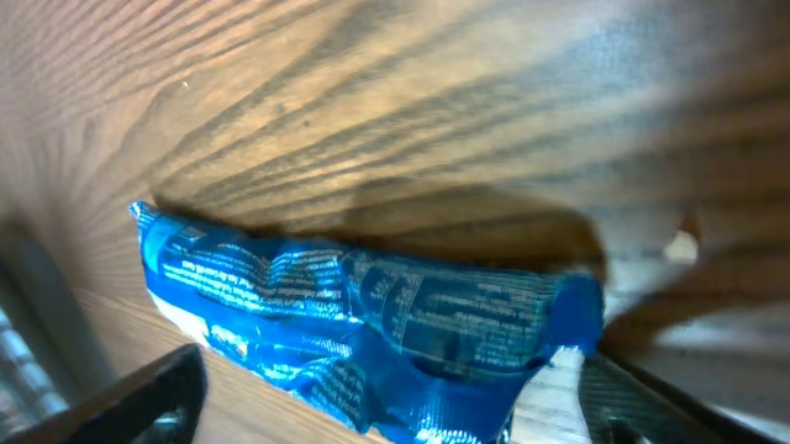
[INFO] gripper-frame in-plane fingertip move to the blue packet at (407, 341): right 0.4 cm, up 0.7 cm
